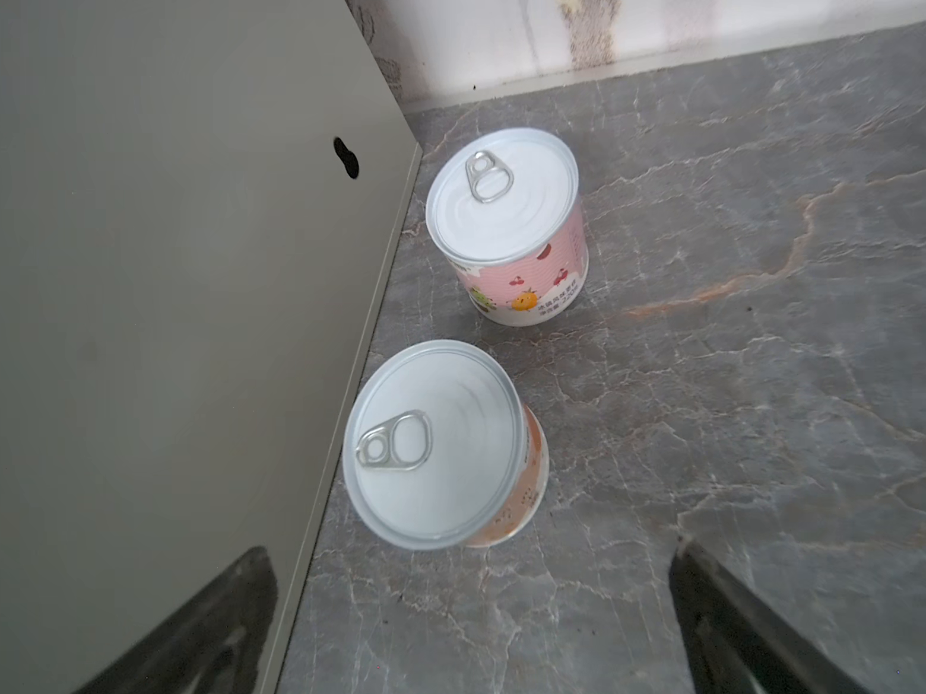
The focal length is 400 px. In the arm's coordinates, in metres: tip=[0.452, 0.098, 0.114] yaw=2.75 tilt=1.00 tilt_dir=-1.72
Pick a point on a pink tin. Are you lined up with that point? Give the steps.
Pink tin: pixel (509, 227)
Spot straight below the gripper: (546, 570)
Gap right in the image ≈ 0.007 m, after correcting for the viewing angle (in raw pixels, the point is left of the landing spot)
Gap up in the image ≈ 0.133 m
Image right, in the arm's axes = (cos(yaw), sin(yaw)) = (cos(2.75), sin(2.75)) = (-0.924, 0.382)
Image up, in the arm's axes = (-sin(yaw), cos(yaw)) = (-0.382, -0.924)
Move = gap right × image right + gap up × image up = 0.007 × (-0.924, 0.382) + 0.133 × (-0.382, -0.924) = (-0.057, -0.120) m
New position = tip + move = (0.452, 0.098) + (-0.057, -0.120) = (0.395, -0.022) m
Distance to move = √((-0.057)² + (-0.120)²) = 0.133 m
Lined up (within 0.02 m)? 0.133 ≥ 0.02, so no
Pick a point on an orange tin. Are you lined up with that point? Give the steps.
Orange tin: pixel (436, 443)
Spot straight below the gripper: (546, 570)
Gap right in the image ≈ -0.029 m
Gap up in the image ≈ 0.042 m
Image right, in the arm's axes = (cos(yaw), sin(yaw)) = (cos(2.75), sin(2.75)) = (-0.924, 0.382)
Image up, in the arm's axes = (-sin(yaw), cos(yaw)) = (-0.382, -0.924)
Move = gap right × image right + gap up × image up = -0.029 × (-0.924, 0.382) + 0.042 × (-0.382, -0.924) = (0.011, -0.050) m
New position = tip + move = (0.452, 0.098) + (0.011, -0.050) = (0.463, 0.048) m
Distance to move = √(0.011² + (-0.050)²) = 0.051 m
Lined up (within 0.02 m)? 0.051 ≥ 0.02, so no
